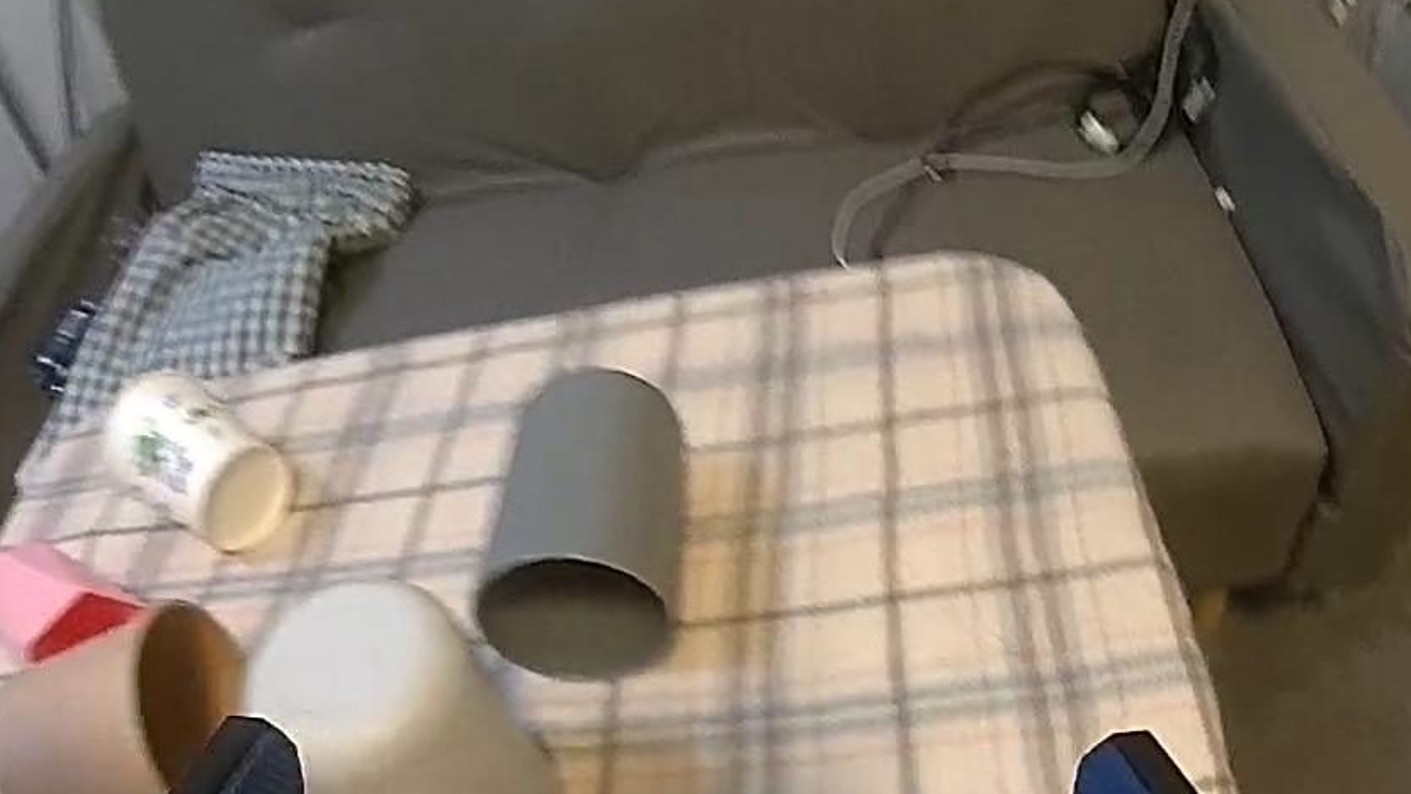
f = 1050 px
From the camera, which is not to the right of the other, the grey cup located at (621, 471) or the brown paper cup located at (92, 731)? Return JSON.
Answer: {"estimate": "the brown paper cup"}
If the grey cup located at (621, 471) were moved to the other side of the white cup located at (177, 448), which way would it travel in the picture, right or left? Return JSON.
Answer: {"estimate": "left"}
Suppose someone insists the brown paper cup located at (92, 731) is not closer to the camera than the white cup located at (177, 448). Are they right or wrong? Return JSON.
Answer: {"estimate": "wrong"}
